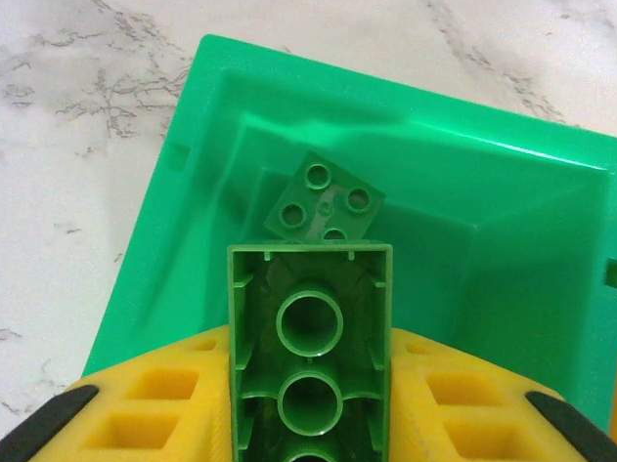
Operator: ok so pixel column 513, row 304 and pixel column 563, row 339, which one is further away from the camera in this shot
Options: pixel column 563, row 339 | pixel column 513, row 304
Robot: pixel column 513, row 304
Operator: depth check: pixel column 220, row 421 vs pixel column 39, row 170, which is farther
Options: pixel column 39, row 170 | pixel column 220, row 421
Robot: pixel column 39, row 170
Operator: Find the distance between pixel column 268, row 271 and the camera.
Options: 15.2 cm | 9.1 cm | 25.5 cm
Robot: 9.1 cm
